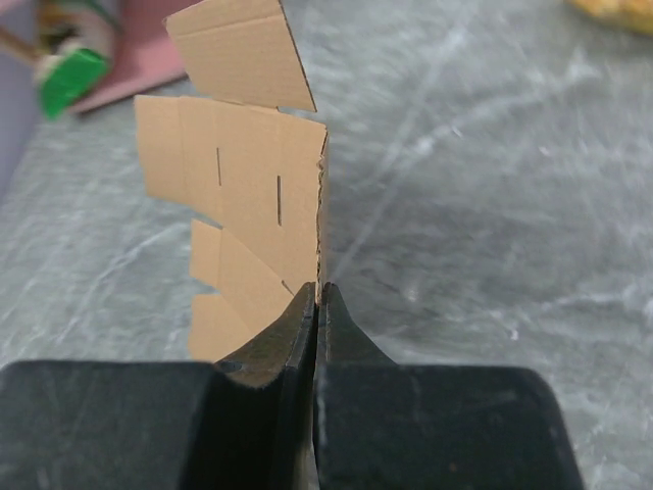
[request] i need the depth for point (296, 364)
A: 0.045 m
B: 0.076 m
[reply] B
[request] In this picture, how far from the camera is point (633, 359)?
A: 0.557 m
B: 0.266 m
[reply] B
[request] depth of point (609, 401)
A: 0.936 m
B: 0.266 m
C: 0.499 m
[reply] B
[request] If you stretched a string from point (441, 89) straight to point (495, 37), how long would it be?
A: 0.137 m
B: 0.069 m
[reply] B
[request] For this image, determine the depth of point (441, 89).
A: 0.386 m
B: 0.259 m
[reply] A
[request] What's the depth of point (339, 457) in this frame?
A: 0.018 m
B: 0.029 m
[reply] B
